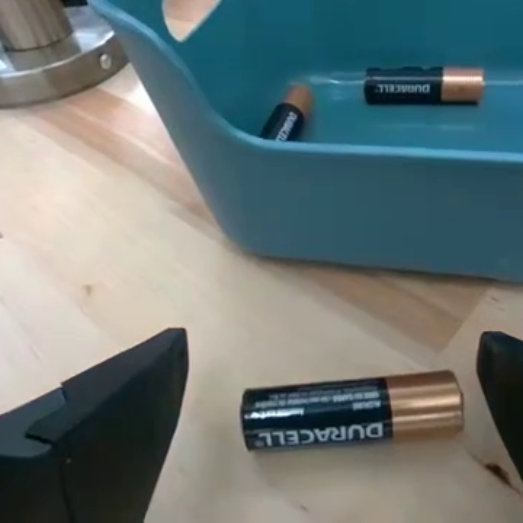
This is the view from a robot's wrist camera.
For the TCP to reach the black-and-copper battery seen at (284,124), what translation is needed in the TCP frame in cm? -> 1.3 centimetres to the left; 4.6 centimetres up; 8.3 centimetres forward
How does the arm need to move the fingertips, in the gripper frame, to reach the blue tray seen at (487,191) in cm? -> 3.3 centimetres to the right; 3.6 centimetres up; 0.5 centimetres forward
how much up/down does the arm need to go, in the gripper's frame, to face the Duracell battery seen at (404,407) straight on
Report lengths in cm. -> 0.6 centimetres down
Give me the range from the camera to the Duracell battery seen at (404,407). Report lengths in cm. -> 9.9 centimetres
Can you see if the Duracell battery seen at (404,407) is left of the fingertips? Return a boolean. -> False
